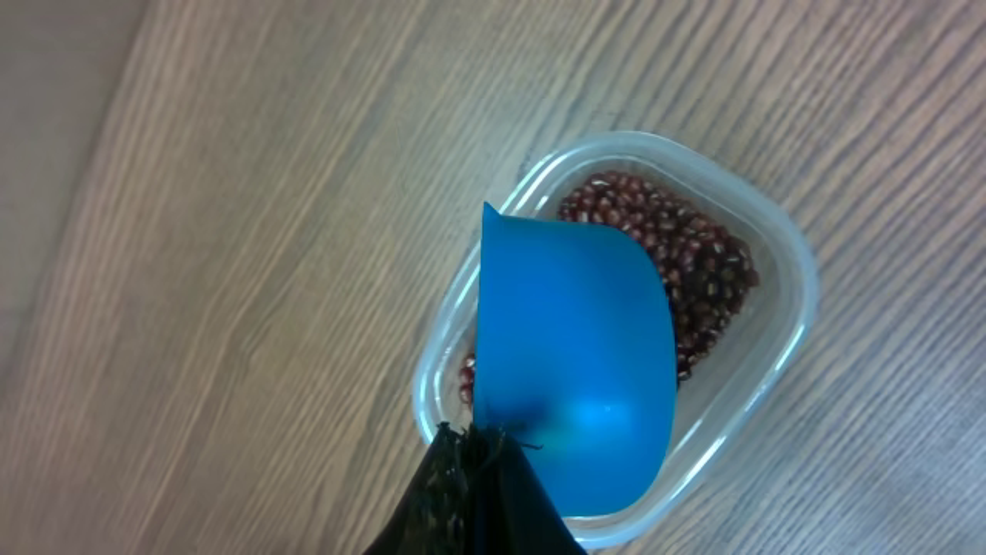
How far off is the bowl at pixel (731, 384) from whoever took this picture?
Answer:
about 19 centimetres
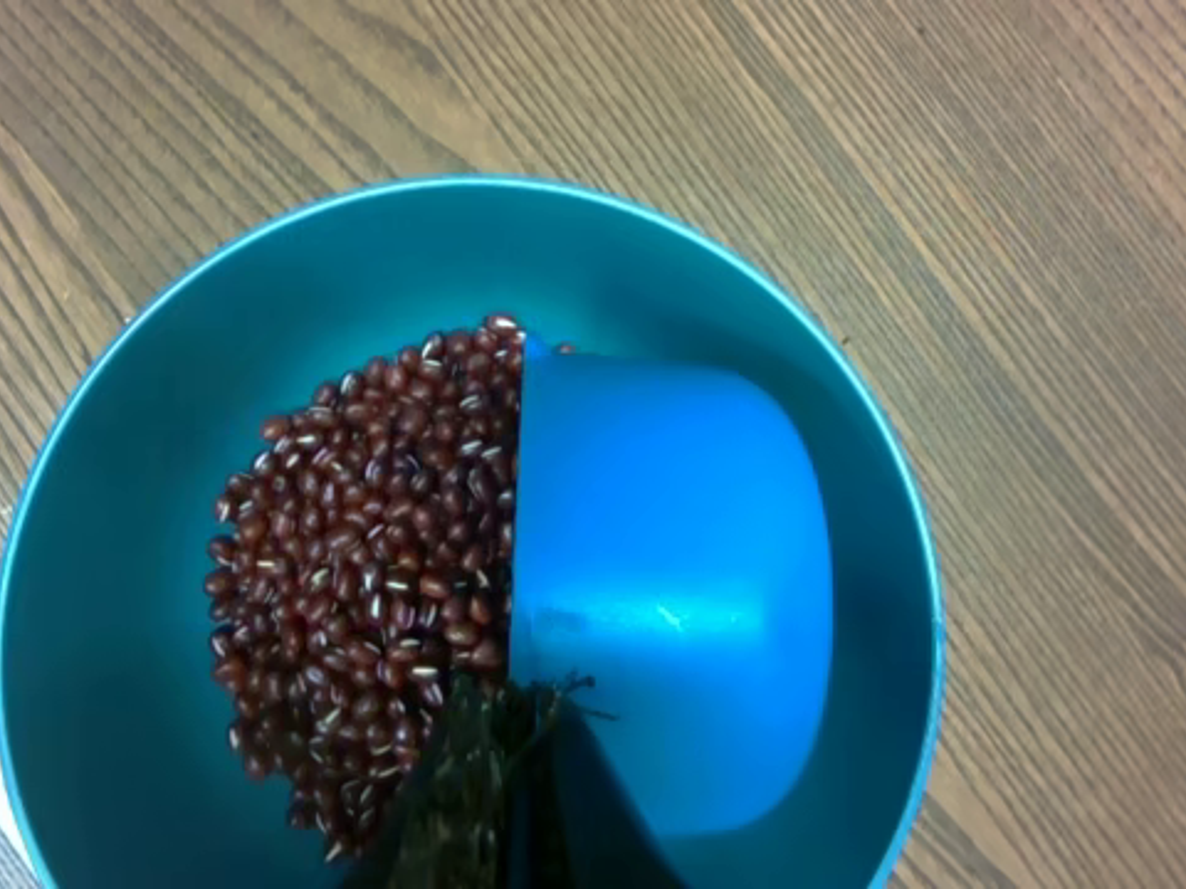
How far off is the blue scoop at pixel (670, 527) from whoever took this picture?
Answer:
about 11 centimetres
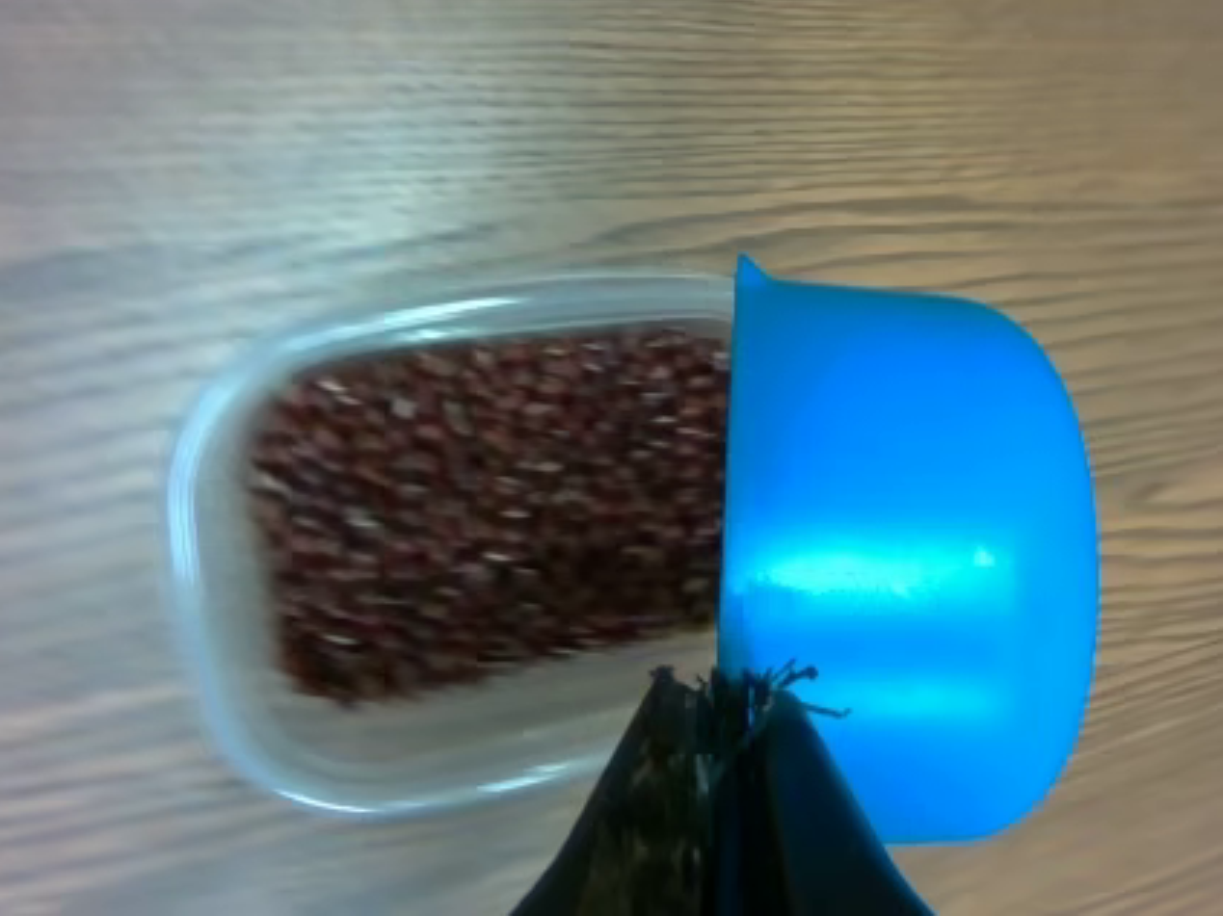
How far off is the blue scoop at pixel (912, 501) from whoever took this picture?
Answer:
about 11 centimetres
